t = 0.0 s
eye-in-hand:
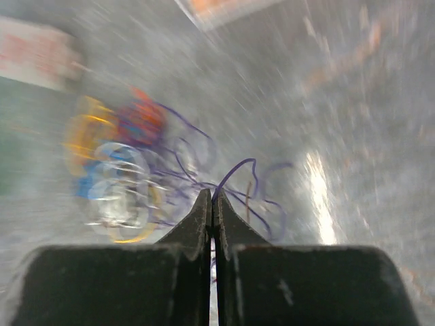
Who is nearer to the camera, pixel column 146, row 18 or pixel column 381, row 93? pixel column 381, row 93
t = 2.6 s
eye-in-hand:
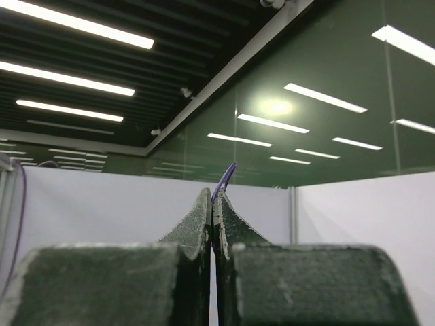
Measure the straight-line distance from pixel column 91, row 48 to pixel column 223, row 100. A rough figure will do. ~114 centimetres
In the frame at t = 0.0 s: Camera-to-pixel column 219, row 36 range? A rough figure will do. ~28 centimetres
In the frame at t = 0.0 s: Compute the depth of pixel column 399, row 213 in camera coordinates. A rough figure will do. ~25 centimetres
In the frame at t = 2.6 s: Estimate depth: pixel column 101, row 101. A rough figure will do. ~296 centimetres
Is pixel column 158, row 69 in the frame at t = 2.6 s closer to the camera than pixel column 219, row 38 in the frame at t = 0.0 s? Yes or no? no
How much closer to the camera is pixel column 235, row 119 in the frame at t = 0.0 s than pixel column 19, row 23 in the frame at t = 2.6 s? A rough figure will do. 156 centimetres
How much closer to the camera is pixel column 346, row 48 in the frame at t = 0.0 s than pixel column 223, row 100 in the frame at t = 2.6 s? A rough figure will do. 215 centimetres
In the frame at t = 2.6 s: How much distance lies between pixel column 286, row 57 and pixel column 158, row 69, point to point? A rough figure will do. ~117 centimetres
